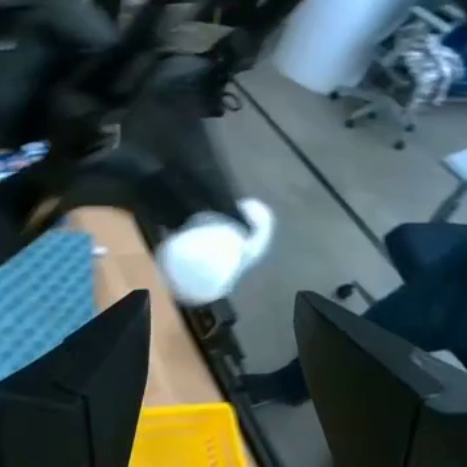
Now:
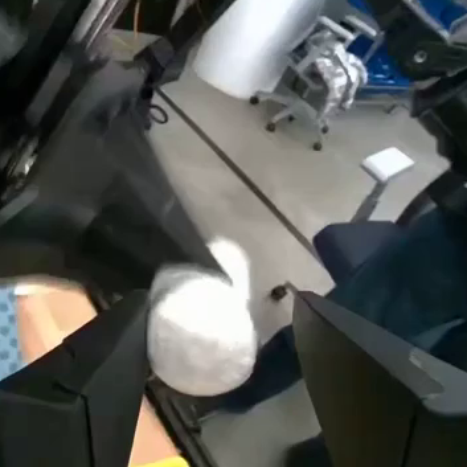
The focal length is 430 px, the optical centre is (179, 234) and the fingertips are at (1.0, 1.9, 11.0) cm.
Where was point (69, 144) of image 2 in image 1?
[144, 114]
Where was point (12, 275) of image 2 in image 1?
[99, 205]
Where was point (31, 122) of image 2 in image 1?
[116, 94]
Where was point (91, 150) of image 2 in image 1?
[161, 120]
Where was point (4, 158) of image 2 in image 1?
[96, 118]
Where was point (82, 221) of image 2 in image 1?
[145, 170]
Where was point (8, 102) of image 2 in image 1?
[100, 80]
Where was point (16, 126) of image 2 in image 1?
[109, 98]
